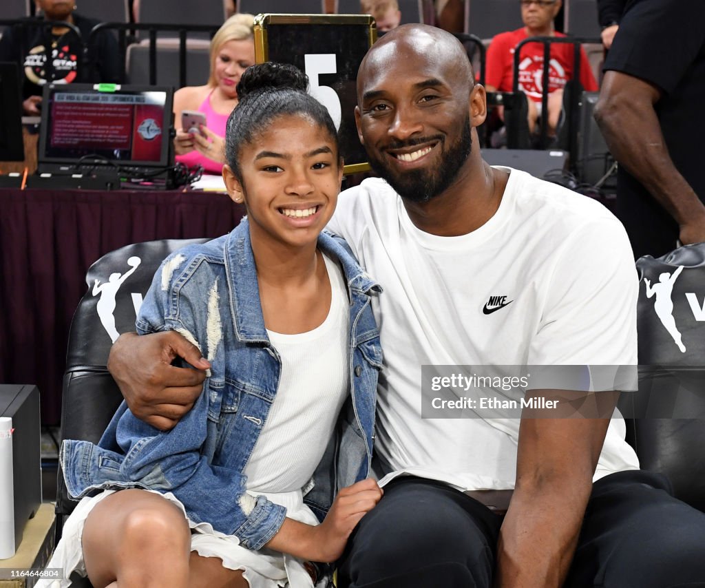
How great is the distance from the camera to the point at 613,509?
1.68 metres

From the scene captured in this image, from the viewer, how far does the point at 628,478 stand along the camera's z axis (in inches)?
70.7

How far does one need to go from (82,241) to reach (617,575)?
2.26 meters

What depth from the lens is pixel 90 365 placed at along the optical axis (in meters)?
2.05

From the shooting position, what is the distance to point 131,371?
1.71 meters

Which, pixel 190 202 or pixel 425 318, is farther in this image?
pixel 190 202

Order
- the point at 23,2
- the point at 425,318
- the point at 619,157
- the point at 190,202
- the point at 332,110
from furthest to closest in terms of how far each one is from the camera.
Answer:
1. the point at 23,2
2. the point at 190,202
3. the point at 619,157
4. the point at 332,110
5. the point at 425,318

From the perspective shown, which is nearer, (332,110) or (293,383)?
(293,383)

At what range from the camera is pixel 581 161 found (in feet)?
12.7

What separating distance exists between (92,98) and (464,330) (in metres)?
2.34

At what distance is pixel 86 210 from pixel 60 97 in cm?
69

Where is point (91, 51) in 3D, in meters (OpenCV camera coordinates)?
(-1.42, -1.32, 5.14)

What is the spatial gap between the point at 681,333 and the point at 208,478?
44.9 inches

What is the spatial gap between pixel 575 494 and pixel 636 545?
0.45 ft

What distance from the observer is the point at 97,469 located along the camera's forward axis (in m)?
1.73

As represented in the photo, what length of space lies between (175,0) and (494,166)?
4.59m

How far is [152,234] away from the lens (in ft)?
10.7

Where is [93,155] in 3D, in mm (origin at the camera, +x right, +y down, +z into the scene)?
(-979, -523, 3594)

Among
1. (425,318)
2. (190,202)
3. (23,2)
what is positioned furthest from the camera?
(23,2)

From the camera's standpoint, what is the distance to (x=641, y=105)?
8.55 ft

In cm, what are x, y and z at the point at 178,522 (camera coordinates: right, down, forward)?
(-29, 38, 158)

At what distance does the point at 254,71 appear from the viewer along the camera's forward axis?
6.06 feet

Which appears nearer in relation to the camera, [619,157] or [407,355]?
[407,355]
